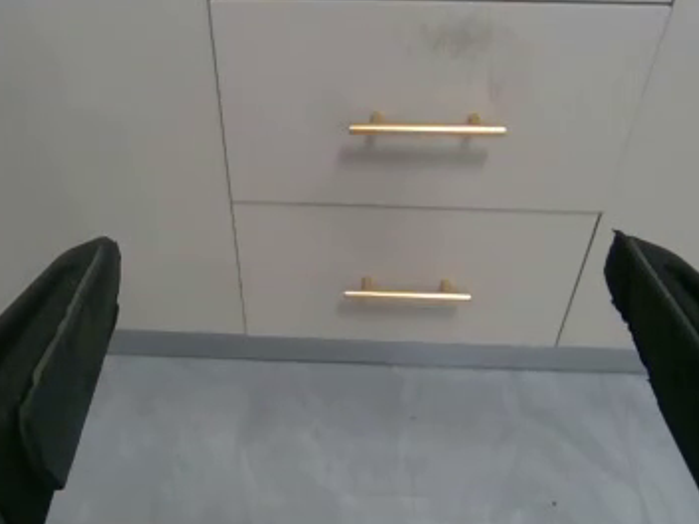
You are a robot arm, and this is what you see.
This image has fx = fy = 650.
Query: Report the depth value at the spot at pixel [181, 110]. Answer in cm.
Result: About 67.9 centimetres.
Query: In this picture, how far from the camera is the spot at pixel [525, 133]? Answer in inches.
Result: About 28.1 inches.
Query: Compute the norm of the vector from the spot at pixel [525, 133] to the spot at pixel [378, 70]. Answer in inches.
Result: About 7.0 inches.
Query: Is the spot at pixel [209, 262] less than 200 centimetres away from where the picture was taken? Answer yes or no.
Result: Yes.
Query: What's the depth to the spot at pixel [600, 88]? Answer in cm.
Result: About 67.7 centimetres.
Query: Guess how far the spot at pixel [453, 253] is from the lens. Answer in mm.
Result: About 833 millimetres.
